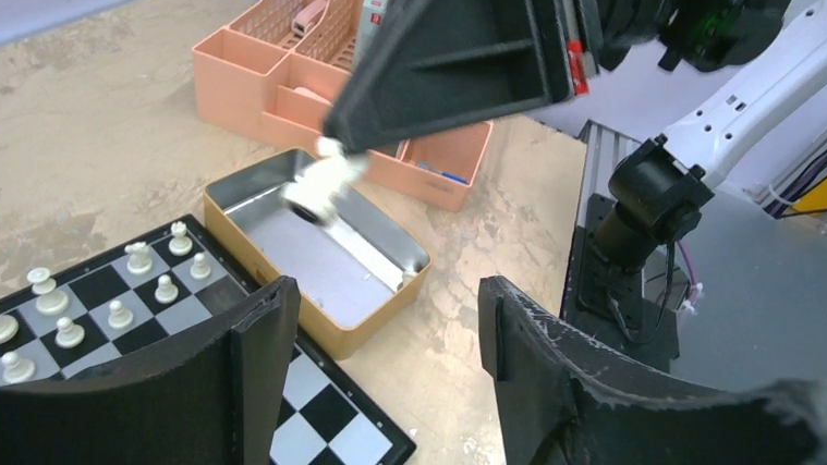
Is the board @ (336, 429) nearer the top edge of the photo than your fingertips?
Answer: Nope.
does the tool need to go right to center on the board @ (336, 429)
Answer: nope
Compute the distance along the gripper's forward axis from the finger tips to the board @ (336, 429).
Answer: Along the gripper's pointing direction, the board @ (336, 429) lies ahead of the fingertips by 0.025 meters.
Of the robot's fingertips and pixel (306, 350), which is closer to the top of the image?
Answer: The robot's fingertips are nearer the top of the image than pixel (306, 350).
